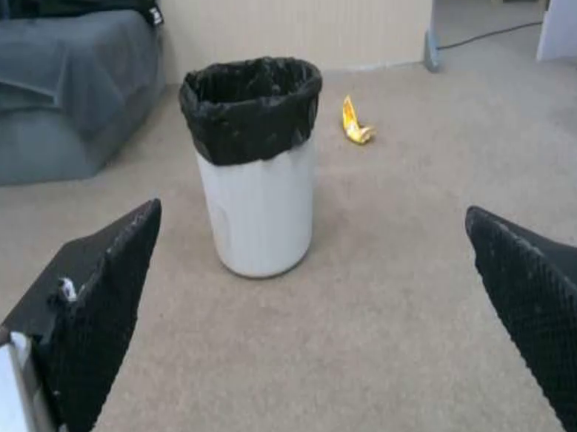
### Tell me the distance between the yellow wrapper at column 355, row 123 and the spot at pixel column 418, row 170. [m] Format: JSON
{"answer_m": 0.241}

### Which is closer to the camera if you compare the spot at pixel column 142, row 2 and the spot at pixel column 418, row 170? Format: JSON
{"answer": "spot at pixel column 418, row 170"}

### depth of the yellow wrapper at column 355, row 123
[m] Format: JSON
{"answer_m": 1.080}

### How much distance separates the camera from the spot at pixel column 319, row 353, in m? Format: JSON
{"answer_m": 0.520}

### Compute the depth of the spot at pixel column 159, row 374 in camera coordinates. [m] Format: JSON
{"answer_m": 0.502}

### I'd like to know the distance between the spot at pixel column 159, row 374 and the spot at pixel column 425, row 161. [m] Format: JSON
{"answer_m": 0.740}

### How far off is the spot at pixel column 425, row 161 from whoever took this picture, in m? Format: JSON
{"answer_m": 0.943}

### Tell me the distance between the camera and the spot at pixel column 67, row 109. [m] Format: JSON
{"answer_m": 0.884}

